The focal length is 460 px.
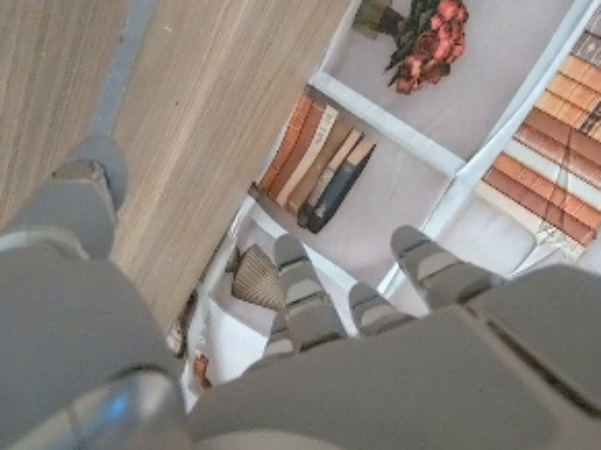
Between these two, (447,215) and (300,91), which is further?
(300,91)

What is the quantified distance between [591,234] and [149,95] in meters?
0.388

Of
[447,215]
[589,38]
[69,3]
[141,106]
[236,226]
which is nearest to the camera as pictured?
[69,3]

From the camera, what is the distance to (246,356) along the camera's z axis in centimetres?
64.4

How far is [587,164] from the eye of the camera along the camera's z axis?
1.388 feet

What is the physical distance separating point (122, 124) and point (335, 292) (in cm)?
32.2

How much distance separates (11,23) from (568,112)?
1.400ft

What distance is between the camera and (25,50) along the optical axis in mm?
238

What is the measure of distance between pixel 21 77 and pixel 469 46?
1.251ft

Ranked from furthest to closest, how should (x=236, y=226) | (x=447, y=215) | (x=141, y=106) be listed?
(x=236, y=226)
(x=447, y=215)
(x=141, y=106)

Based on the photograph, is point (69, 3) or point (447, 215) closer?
point (69, 3)

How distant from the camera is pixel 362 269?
54.0 centimetres

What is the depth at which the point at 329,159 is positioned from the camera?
0.536 m

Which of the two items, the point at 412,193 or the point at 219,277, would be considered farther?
the point at 219,277

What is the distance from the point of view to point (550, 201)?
439 millimetres

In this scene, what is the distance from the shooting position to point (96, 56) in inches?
10.93

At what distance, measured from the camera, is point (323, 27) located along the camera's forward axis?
0.480 metres

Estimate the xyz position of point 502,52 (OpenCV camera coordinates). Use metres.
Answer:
(0.179, -0.143, 0.437)

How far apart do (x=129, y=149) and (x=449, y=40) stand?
31.3 centimetres

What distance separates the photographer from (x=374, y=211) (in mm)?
519

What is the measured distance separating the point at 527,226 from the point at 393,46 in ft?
0.675

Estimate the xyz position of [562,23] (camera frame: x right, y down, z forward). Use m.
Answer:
(0.217, -0.156, 0.413)

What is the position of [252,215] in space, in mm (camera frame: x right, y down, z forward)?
(-65, -11, 595)
